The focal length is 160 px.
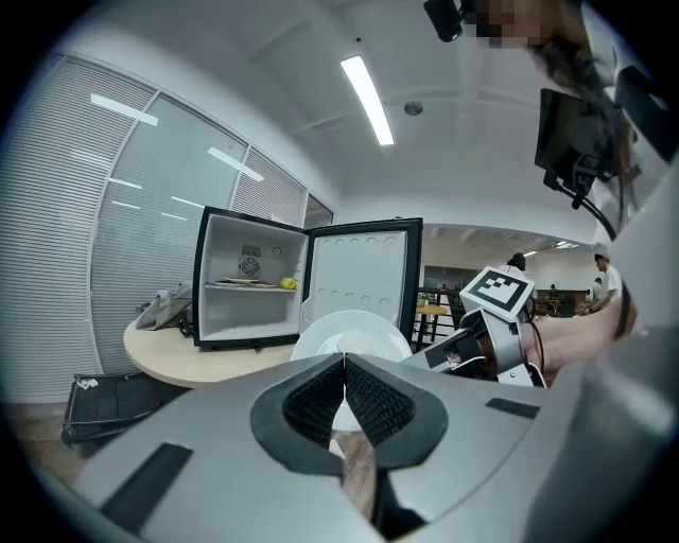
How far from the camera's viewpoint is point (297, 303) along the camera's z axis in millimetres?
656

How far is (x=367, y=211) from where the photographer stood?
2954 mm

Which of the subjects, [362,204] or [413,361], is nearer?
[413,361]

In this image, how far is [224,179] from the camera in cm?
124.7

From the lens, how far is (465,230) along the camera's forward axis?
2281mm

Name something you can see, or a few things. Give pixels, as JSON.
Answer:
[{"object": "fridge", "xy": [249, 277]}, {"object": "white plate", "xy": [350, 337]}]

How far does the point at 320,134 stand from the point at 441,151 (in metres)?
2.20

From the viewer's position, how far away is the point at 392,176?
2.71 m

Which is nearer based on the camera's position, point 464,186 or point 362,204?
point 464,186

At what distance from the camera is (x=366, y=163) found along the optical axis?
9.777 ft

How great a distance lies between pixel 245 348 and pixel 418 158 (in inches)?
140.87

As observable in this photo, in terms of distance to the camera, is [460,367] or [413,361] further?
[413,361]

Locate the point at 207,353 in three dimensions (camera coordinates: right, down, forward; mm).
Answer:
(-449, 272, 411)

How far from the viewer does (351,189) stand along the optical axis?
313.9 centimetres

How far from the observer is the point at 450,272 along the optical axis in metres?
2.99

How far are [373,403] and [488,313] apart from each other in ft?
0.45

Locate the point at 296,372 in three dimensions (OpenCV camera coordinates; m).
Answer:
(-0.025, 0.055, 0.078)

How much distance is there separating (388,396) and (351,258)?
0.47 metres
